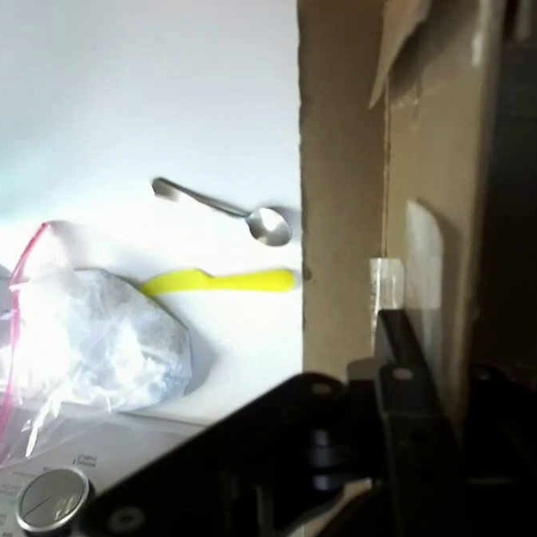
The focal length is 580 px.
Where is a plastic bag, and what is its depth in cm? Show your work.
Pixel: (90, 344)
Edges: (24, 251), (95, 421)
Span in pixels = sqrt((95 - 24)**2 + (421 - 251)**2) = 184 px
Real span ~ 20.4 cm
Depth = focal length * real span / span in pixels = 580 * 20.4 / 184 = 64.3 cm
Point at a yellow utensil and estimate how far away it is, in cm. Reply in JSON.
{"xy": [183, 280], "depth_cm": 62.8}
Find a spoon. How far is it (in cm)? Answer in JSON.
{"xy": [267, 223], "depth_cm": 58.8}
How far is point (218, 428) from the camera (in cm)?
10.7
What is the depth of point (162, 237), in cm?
62.4
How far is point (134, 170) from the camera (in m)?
0.617
